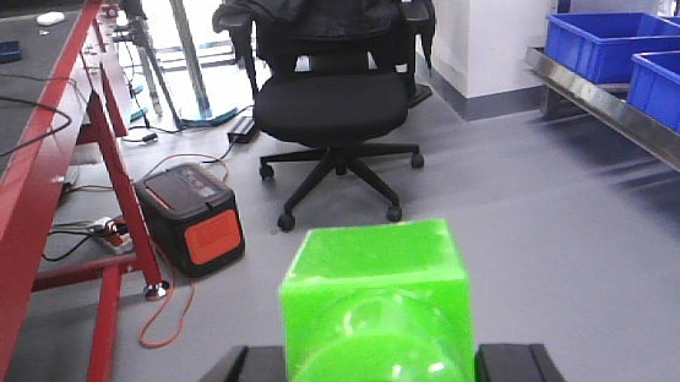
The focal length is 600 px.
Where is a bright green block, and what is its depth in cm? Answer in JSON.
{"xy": [373, 295], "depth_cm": 10.0}
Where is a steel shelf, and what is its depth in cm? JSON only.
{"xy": [662, 142], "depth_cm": 185.2}
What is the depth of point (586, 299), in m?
1.746
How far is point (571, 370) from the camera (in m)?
1.541
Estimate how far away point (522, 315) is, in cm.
171.3
